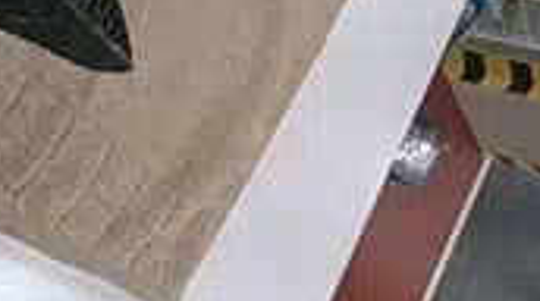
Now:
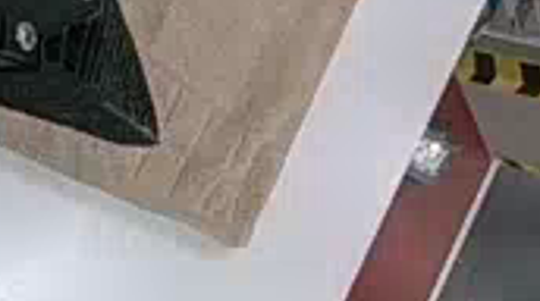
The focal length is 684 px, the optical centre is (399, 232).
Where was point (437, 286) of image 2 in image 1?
[433, 284]
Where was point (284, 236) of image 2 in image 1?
[252, 273]
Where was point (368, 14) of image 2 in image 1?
[331, 54]
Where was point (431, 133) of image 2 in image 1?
[421, 134]
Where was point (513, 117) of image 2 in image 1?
[503, 115]
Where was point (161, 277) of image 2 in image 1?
out of view
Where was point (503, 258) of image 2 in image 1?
[499, 253]
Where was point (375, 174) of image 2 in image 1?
[344, 204]
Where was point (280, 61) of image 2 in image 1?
[240, 111]
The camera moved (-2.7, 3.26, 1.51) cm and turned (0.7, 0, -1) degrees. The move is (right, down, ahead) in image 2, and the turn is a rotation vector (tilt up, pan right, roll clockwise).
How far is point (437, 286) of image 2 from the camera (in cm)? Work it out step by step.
In image 1: (433, 284)
Lens distortion: small
Without the rotation = (433, 284) rotated by (-0.7, 0, 1) degrees = (432, 293)
Shift in y = 293 - 286 = 7 px, too small to triangulate
Depth ~ 323.0 cm
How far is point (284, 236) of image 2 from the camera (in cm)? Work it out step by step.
In image 1: (252, 273)
Lens distortion: small
Without the rotation = (252, 273) rotated by (-0.7, 0, 1) degrees = (251, 279)
Shift in y = 279 - 236 = 43 px
Pixels from centre = 279 - 232 = 47 px
Depth = (focal length * move down - pixels from centre * move ahead) / shift = (684 * 3.26 - 47 * 1.51) / 43 = (2229.84 - 70.97) / 43 = 2158.87 / 43 = 50.2 cm
